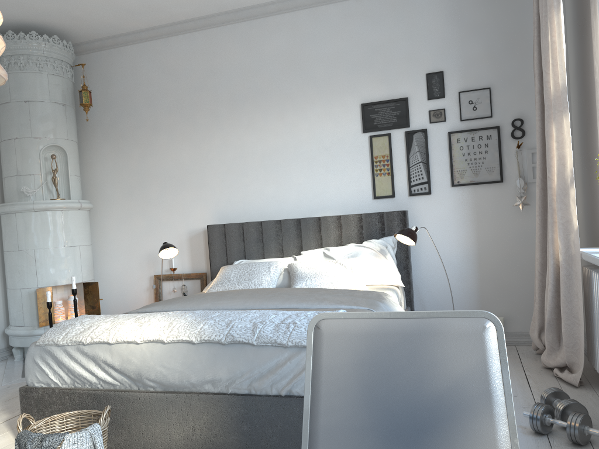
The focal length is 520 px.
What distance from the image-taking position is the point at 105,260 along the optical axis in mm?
4939

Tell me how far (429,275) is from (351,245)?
668 mm

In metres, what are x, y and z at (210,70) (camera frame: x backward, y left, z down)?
(-4.52, 0.77, -1.43)

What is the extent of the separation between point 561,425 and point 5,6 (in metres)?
4.57

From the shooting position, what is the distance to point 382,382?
1.11 metres

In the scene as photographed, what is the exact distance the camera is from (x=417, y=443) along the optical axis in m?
1.06

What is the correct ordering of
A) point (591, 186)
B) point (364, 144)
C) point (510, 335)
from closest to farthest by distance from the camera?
1. point (591, 186)
2. point (510, 335)
3. point (364, 144)

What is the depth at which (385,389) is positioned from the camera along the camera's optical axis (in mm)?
1105

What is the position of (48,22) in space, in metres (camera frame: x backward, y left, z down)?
(-4.31, 2.09, -1.76)

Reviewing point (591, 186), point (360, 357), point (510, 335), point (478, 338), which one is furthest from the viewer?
point (510, 335)

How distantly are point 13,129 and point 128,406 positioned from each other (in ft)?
10.0

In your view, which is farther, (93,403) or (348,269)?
(348,269)

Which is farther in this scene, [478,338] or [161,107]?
[161,107]

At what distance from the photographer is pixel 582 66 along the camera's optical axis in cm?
325

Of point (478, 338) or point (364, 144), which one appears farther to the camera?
point (364, 144)

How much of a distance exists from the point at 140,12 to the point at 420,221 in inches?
111

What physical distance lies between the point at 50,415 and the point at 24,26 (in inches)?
135

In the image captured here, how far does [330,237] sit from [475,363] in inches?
119

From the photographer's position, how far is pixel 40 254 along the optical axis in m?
4.28

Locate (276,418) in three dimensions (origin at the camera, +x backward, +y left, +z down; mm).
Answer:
(-2083, 90, 743)

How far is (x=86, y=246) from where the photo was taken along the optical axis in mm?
4569

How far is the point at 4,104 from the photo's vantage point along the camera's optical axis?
4318 mm

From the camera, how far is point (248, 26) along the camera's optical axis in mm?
4395
